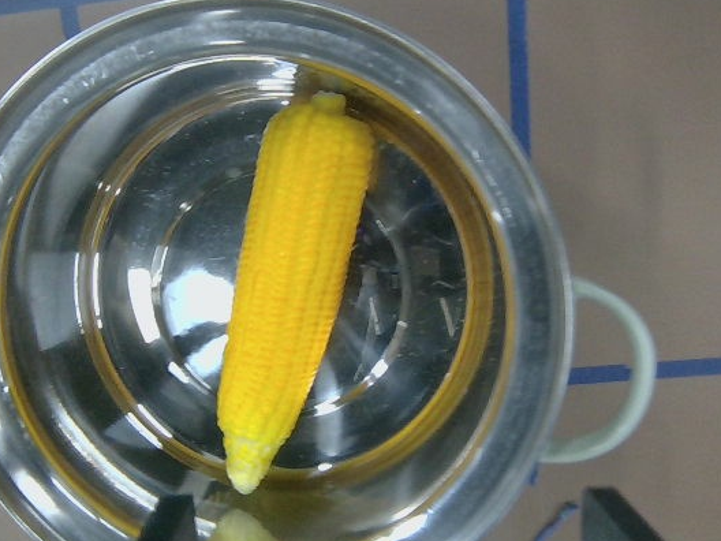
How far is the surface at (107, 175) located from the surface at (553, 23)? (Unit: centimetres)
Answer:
23.6cm
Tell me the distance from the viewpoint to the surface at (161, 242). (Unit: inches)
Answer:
12.8in
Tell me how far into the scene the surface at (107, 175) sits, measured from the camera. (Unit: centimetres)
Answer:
28.1cm
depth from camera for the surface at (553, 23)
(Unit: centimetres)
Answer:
33.4cm
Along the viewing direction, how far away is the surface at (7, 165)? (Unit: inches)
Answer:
8.9in
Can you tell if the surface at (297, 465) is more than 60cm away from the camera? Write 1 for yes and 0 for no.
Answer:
0
